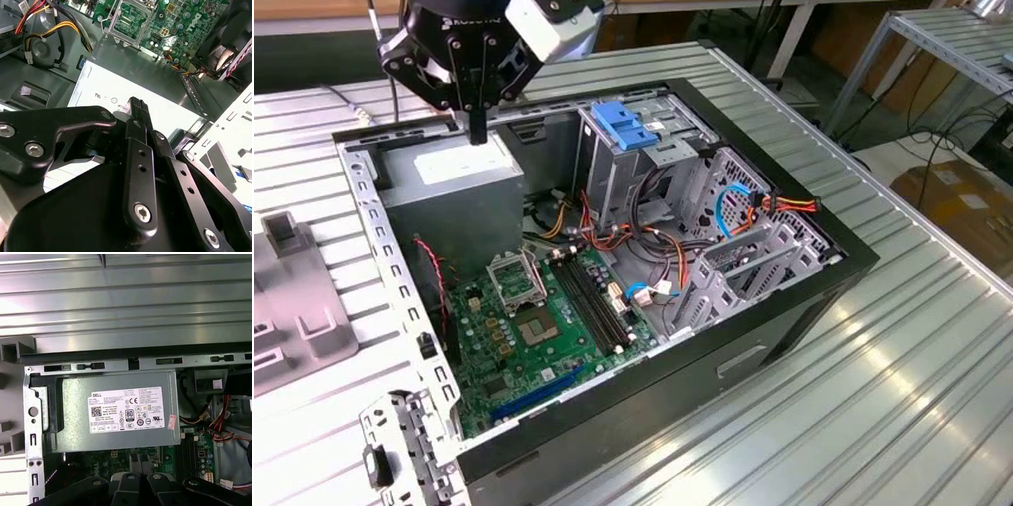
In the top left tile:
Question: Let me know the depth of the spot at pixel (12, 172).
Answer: It's 6.7 centimetres away.

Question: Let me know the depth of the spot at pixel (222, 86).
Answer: It's 24.3 centimetres away.

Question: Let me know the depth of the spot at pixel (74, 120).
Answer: It's 9.8 centimetres away.

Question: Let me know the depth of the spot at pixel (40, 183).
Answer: It's 7.1 centimetres away.

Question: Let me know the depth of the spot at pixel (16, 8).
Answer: It's 29.5 centimetres away.

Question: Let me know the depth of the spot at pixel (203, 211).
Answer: It's 7.5 centimetres away.

